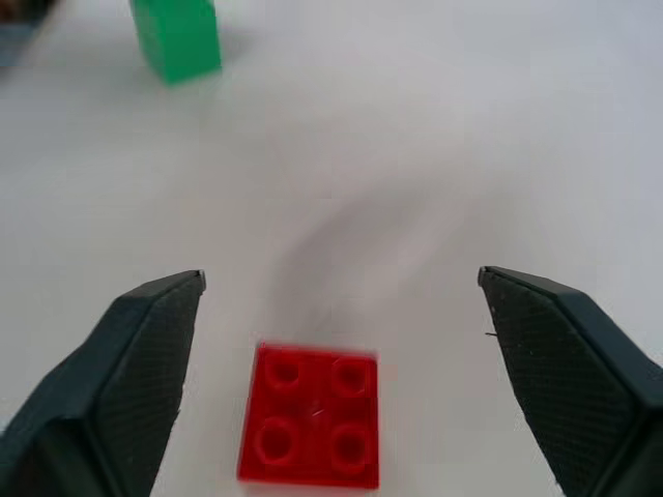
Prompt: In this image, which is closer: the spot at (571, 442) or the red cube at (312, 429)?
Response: The closer one is the spot at (571, 442).

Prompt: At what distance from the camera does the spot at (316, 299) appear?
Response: About 15.7 cm from the camera.

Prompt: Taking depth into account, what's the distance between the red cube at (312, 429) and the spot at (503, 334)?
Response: About 5.1 cm.

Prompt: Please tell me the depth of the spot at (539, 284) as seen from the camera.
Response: Approximately 8.3 cm.

